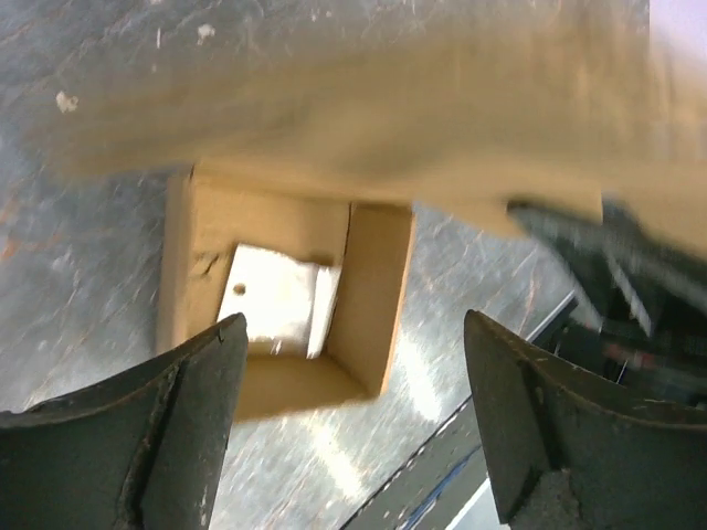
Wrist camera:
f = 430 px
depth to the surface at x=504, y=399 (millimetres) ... 107
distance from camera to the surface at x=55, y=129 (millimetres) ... 183
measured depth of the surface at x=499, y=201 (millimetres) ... 169
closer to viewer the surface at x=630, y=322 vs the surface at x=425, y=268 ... surface at x=630, y=322
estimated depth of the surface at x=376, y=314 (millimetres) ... 248
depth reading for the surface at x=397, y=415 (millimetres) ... 358
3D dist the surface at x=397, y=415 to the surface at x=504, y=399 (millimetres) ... 267
